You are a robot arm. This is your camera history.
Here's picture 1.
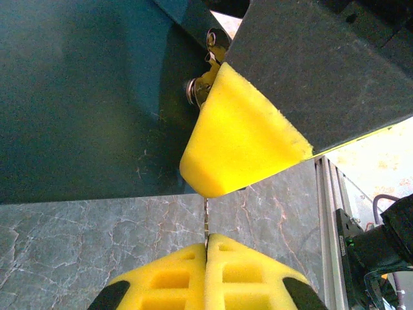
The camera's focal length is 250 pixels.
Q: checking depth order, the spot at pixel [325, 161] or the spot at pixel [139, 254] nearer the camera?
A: spot at pixel [139, 254]
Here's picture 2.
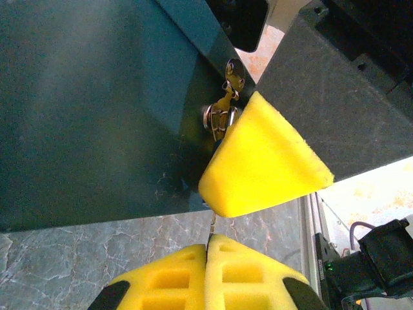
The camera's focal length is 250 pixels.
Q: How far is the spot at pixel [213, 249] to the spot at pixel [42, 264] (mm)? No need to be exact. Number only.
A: 124
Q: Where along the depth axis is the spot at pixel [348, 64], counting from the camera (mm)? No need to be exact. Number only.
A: 81
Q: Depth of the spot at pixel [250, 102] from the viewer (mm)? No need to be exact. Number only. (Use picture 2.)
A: 79
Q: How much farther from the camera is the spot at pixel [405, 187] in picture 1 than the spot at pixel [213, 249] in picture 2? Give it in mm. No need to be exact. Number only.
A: 547
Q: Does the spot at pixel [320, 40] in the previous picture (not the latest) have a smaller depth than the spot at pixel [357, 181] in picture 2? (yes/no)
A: Yes.
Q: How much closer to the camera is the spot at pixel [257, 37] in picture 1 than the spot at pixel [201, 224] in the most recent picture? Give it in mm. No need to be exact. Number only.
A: 201
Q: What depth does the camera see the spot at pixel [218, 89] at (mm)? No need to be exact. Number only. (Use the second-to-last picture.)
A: 72
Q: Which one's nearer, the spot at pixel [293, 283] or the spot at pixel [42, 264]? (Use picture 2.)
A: spot at pixel [293, 283]
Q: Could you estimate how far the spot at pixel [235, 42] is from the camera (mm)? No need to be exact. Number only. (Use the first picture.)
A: 72
